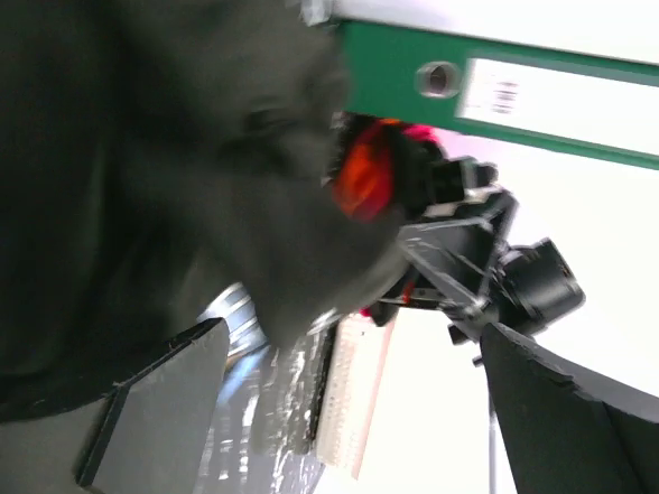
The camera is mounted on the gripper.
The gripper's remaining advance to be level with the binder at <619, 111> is 23 cm.
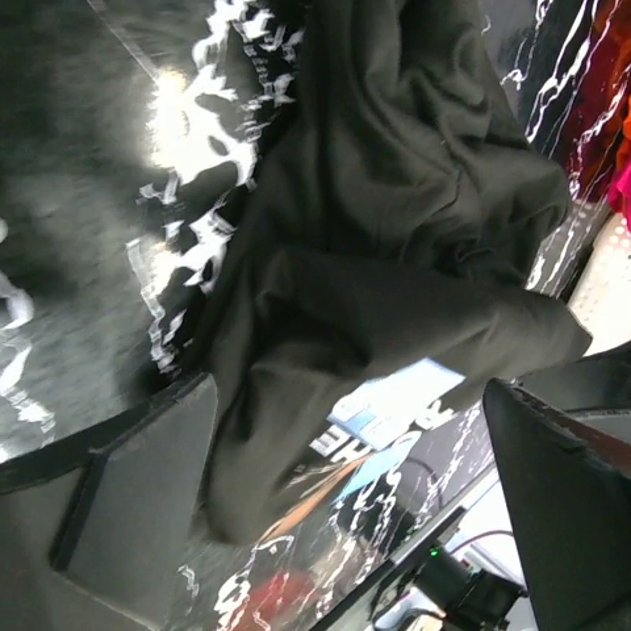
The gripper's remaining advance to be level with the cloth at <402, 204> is 7 cm.
